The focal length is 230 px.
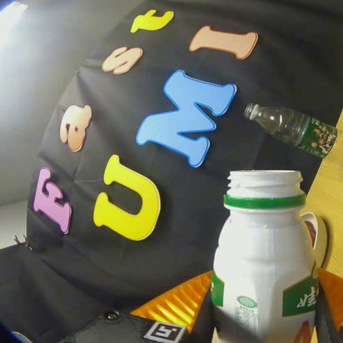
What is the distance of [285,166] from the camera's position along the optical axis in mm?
633

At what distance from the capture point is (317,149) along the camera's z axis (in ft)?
1.01

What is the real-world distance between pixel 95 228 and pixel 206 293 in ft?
2.96

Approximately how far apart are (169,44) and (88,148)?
1.895 feet

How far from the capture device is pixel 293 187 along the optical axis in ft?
0.29

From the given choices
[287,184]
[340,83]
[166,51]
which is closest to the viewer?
[287,184]

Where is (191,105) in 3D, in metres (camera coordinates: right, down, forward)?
(0.057, -0.259, 0.760)

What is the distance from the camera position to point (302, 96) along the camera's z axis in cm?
60.9

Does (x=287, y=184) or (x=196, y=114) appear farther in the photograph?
(x=196, y=114)

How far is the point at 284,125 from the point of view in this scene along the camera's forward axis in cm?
32.9

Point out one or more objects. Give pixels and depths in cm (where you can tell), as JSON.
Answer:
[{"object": "small mug", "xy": [316, 236]}, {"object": "white juice bottle", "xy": [262, 260], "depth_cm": 8.4}, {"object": "clear water bottle", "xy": [304, 129]}]

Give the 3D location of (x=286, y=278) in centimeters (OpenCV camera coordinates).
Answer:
(4.5, 5.4, 7.9)

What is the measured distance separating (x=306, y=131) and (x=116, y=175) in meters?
0.71

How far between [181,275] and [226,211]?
333 mm

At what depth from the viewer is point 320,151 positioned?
1.004 feet

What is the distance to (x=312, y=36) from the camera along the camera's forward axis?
58.0 cm

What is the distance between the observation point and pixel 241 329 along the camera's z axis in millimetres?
83

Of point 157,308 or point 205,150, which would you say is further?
point 205,150
